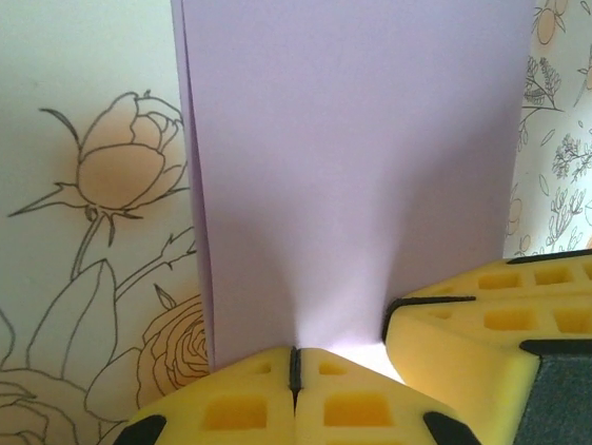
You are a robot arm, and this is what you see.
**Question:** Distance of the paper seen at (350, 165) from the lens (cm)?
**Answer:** 9.1 cm

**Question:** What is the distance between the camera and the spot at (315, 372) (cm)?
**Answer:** 7.8 cm

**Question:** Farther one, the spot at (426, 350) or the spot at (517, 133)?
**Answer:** the spot at (517, 133)

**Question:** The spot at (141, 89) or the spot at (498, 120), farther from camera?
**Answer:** the spot at (498, 120)

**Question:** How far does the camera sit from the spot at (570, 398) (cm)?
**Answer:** 7.5 cm

